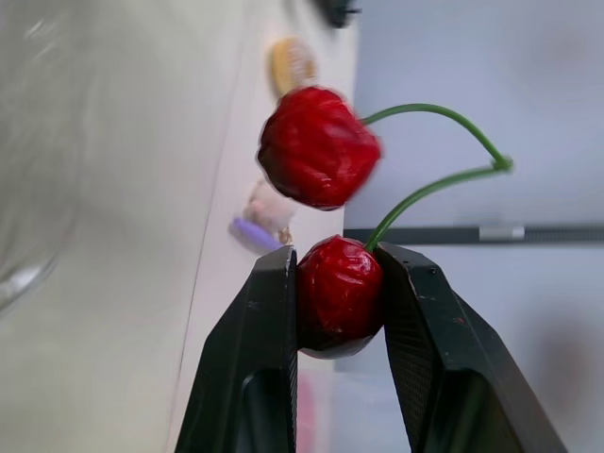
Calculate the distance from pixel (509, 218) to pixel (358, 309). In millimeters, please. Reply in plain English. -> Around 730 millimeters, point to point.
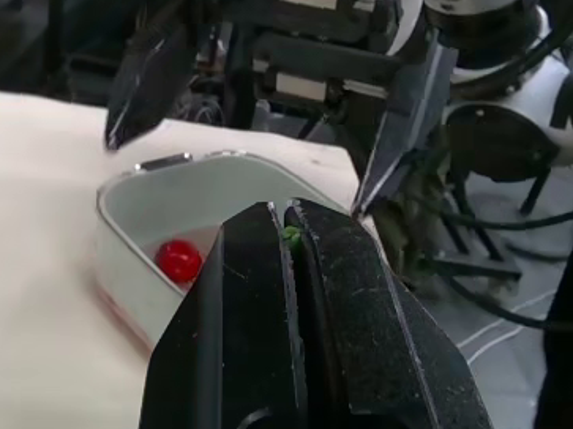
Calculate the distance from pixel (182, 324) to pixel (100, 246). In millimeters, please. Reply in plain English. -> Around 308 millimeters, point to point.
